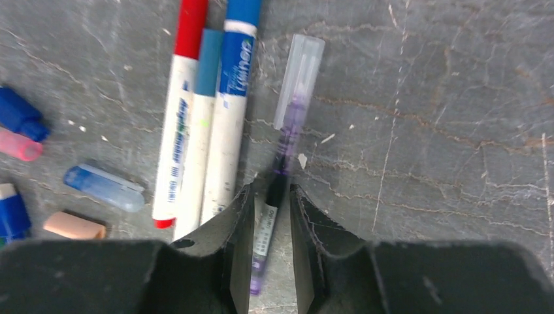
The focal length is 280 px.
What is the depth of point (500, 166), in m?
0.140
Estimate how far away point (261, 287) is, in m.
0.169
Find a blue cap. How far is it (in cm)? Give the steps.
Location: (212, 36)
Edges: (204, 95), (213, 30)
Span in the image = √((213 - 204)² + (95 - 30)²) = 66 px
Real span ≈ 3.0 cm
Depth = focal length · real span / span in the image = 280 · 3.0 / 66 = 12.7 cm
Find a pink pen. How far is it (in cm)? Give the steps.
Location: (17, 146)
Edges: (14, 156), (22, 135)
Span in the image = √((22 - 14)² + (156 - 135)²) = 22 px
Real span ≈ 1.3 cm
Depth = focal length · real span / span in the image = 280 · 1.3 / 22 = 16.5 cm
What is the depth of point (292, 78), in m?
0.140
